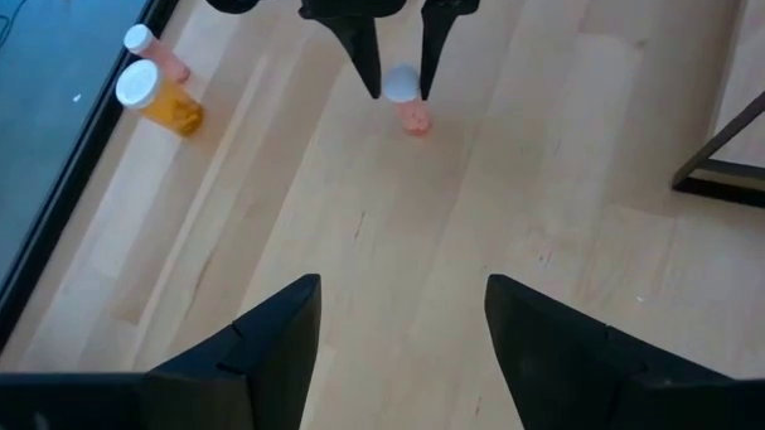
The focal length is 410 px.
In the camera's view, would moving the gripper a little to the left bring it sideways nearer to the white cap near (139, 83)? Yes.
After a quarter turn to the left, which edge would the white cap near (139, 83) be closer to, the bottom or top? Bottom.
